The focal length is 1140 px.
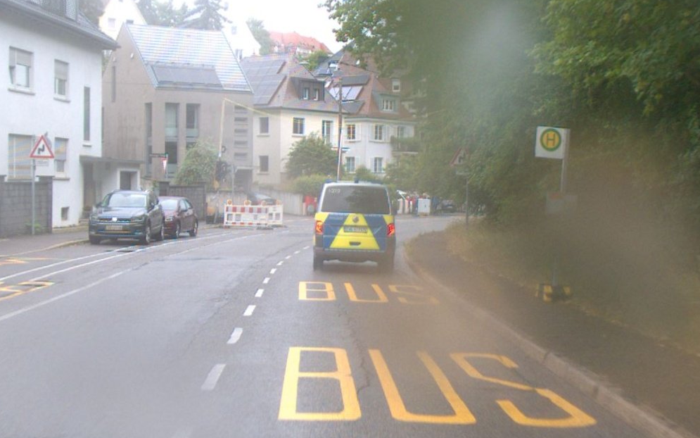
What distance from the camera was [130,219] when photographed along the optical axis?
3526 centimetres

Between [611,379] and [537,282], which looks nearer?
[611,379]

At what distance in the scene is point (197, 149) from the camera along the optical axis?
3046 inches

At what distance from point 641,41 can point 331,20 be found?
2967 cm

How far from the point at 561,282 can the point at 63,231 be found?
87.4 feet

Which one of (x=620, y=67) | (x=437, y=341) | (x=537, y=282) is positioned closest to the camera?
(x=437, y=341)

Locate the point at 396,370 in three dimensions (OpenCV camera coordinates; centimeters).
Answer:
(44, 136, 1077)

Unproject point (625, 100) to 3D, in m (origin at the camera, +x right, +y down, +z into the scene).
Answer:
(4.39, -1.80, 18.11)

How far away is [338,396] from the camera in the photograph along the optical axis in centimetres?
905

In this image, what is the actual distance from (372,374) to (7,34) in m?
32.2

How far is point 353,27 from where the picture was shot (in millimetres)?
40903

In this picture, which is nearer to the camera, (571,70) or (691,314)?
(691,314)

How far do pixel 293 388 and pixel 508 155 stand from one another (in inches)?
681

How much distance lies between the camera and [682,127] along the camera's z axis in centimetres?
1668

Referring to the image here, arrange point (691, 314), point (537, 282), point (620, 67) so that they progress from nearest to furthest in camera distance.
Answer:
1. point (691, 314)
2. point (620, 67)
3. point (537, 282)

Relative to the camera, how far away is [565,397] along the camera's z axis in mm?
9375

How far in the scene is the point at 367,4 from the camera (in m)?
38.6

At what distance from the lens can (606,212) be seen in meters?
21.8

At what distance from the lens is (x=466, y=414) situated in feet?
28.2

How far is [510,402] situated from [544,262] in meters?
11.5

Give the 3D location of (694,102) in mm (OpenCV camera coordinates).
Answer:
(5085, -1636, 16759)

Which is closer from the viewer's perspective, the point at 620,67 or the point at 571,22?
the point at 620,67

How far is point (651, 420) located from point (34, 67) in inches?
1472
